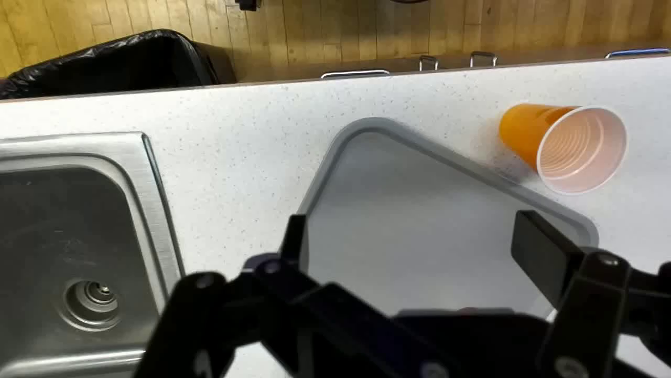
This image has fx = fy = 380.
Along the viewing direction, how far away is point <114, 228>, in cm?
55.3cm.

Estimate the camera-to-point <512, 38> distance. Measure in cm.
124.8cm.

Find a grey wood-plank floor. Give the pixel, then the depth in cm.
Not in this picture.

